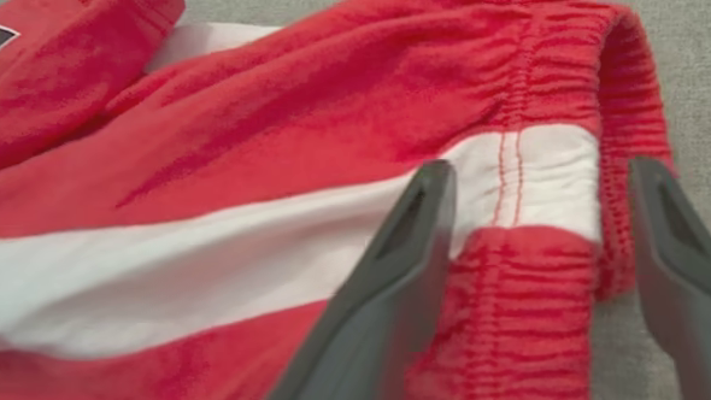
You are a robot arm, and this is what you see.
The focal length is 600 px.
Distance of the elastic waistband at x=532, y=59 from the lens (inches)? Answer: 4.7 in or so.
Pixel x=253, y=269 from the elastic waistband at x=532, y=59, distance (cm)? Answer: The distance is about 7.3 cm.
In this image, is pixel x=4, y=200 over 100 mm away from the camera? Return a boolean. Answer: true
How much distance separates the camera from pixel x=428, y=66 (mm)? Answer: It's roughly 134 mm from the lens.
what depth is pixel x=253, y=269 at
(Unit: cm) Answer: 13.6 cm, roughly.
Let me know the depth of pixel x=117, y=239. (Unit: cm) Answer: Its depth is about 14.9 cm.
